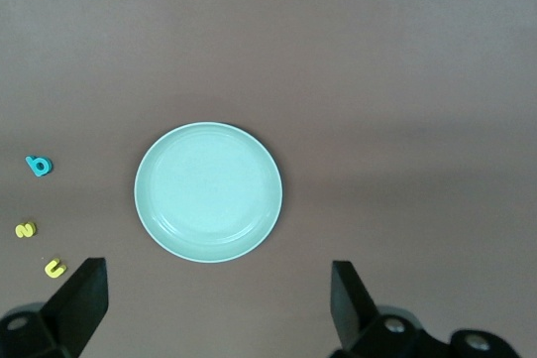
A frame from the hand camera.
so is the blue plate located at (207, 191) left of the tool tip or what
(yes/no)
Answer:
Yes.
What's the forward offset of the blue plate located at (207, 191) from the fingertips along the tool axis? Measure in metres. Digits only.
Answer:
0.367
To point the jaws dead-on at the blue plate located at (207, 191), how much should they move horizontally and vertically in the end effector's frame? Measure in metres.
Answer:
left 0.042 and down 0.070
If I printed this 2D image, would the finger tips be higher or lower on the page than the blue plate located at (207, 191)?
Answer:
Lower.
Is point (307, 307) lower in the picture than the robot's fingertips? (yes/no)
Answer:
Yes.
